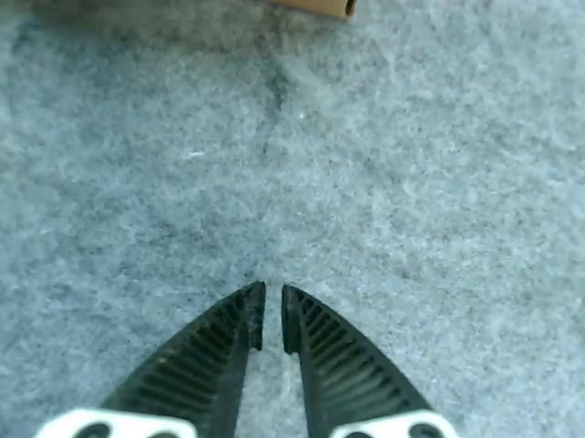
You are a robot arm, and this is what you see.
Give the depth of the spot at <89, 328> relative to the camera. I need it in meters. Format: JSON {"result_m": 0.129}
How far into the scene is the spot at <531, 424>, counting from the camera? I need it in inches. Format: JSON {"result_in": 5.3}
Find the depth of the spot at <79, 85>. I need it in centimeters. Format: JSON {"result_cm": 13.8}
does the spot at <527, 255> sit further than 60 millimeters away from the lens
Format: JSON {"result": true}
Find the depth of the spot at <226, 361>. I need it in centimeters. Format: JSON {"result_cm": 9.3}
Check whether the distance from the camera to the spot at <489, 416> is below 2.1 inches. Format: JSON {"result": false}
